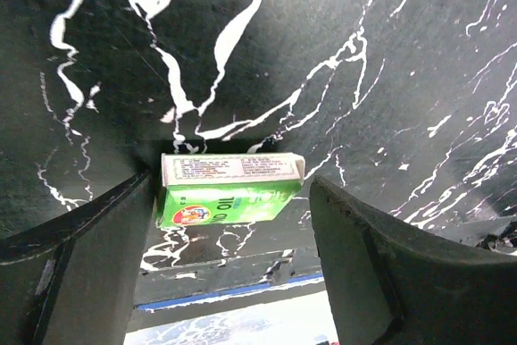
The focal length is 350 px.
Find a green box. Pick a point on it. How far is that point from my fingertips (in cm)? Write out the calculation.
Where the fingertips would meet: at (229, 177), depth ≈ 14.9 cm
Green box: at (209, 189), depth ≈ 13.0 cm
Ahead = object depth - fingertip depth = 13.0 - 14.9 = -1.9 cm
Right of the fingertips ≈ -0.7 cm
Down from the fingertips ≈ 0.2 cm
Straight-line distance = √(ahead² + right² + down²) = √((-1.9)² + (-0.7)² + 0.2²) = 2.0 cm
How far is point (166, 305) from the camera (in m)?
0.28
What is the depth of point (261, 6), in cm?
10.2
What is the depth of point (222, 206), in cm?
14.1
